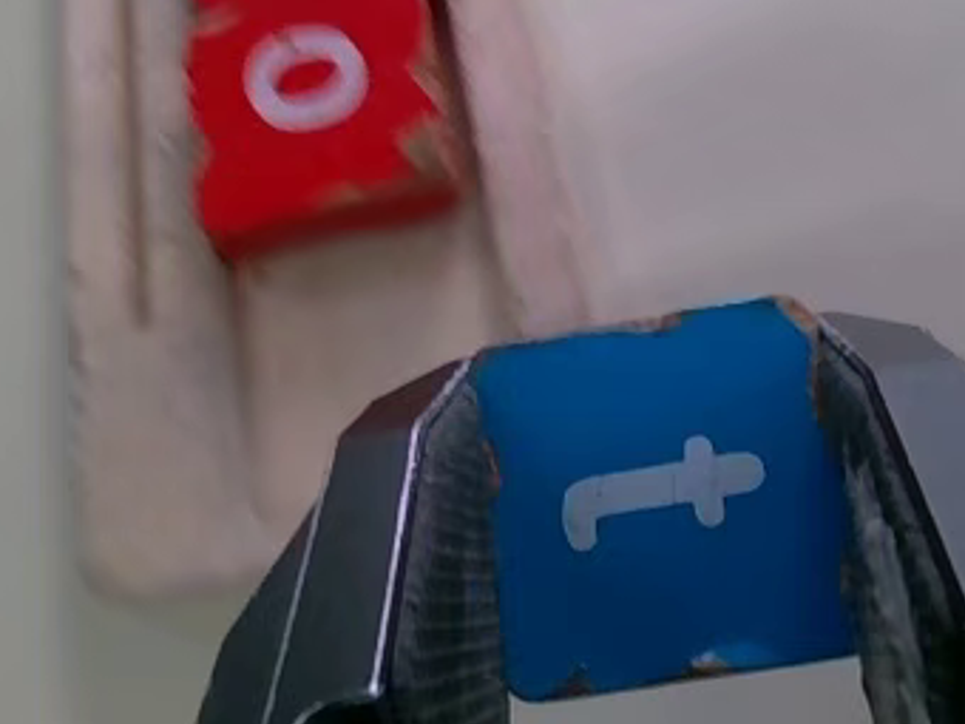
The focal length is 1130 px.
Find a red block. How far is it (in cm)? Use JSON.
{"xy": [313, 89], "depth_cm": 13.4}
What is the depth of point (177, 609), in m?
0.122
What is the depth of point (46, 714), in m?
0.119
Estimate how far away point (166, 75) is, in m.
0.142
